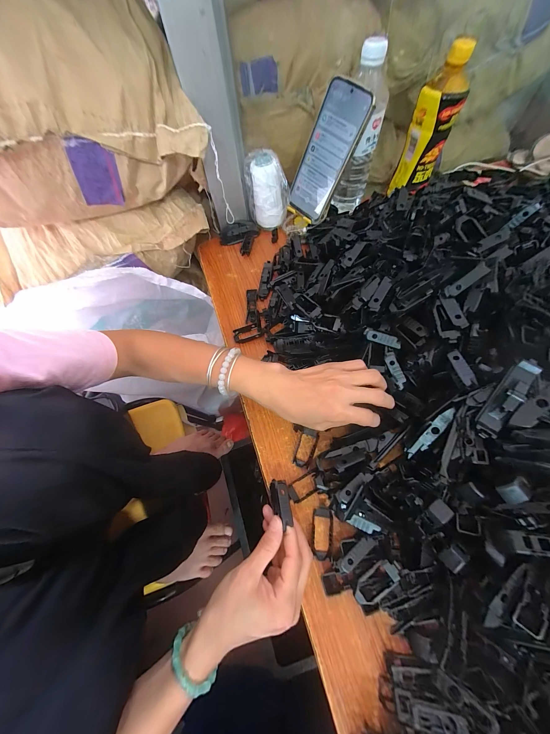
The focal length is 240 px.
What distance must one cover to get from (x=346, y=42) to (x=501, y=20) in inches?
11.60

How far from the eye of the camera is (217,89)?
0.350 metres

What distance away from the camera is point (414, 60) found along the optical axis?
0.431 m

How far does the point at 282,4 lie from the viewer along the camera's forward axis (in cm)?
34.7

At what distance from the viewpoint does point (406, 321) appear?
0.969ft

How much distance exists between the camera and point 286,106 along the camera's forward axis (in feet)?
1.331

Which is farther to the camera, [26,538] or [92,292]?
[92,292]

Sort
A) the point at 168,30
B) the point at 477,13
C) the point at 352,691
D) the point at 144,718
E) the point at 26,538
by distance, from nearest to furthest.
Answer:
the point at 26,538 → the point at 144,718 → the point at 352,691 → the point at 168,30 → the point at 477,13

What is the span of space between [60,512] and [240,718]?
56.5 centimetres

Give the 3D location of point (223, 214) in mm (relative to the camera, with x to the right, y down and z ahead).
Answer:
(-103, -303, 480)

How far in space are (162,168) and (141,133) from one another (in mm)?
45

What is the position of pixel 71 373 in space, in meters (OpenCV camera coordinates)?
(-0.194, 0.006, 0.230)

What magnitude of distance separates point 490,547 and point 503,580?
2.5cm

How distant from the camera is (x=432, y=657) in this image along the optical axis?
0.676 ft

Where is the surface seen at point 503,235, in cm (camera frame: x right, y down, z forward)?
(25.3, -14.6, 26.8)

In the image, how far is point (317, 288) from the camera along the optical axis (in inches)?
13.65

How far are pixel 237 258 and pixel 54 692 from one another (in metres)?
0.509

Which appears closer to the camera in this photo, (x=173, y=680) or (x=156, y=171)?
(x=173, y=680)

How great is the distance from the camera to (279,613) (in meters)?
0.199

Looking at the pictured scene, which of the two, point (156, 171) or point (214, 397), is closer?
point (156, 171)

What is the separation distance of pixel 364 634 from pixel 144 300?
0.614 meters

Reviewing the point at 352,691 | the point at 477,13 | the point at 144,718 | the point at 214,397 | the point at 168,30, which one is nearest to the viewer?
the point at 144,718

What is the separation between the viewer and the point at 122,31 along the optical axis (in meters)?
0.301
